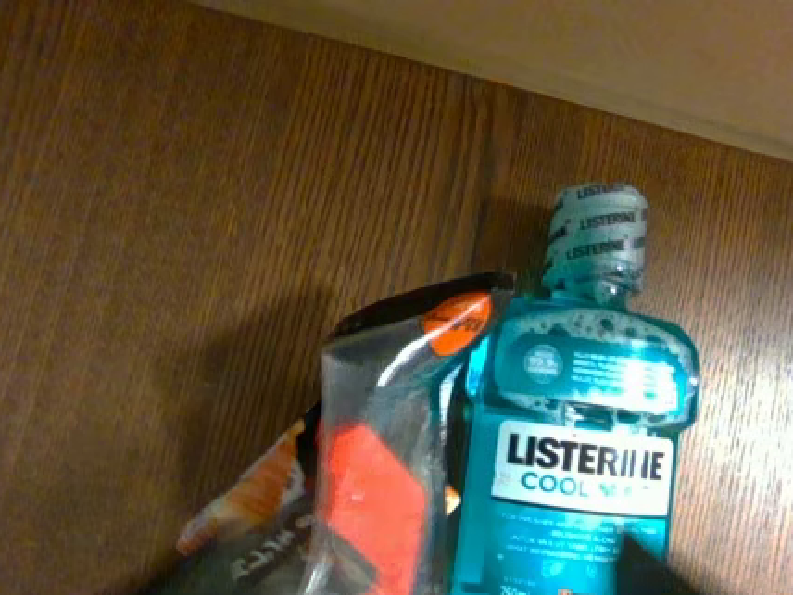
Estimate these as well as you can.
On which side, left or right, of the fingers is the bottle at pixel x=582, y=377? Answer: right
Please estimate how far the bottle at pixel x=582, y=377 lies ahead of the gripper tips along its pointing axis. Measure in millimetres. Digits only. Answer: 91
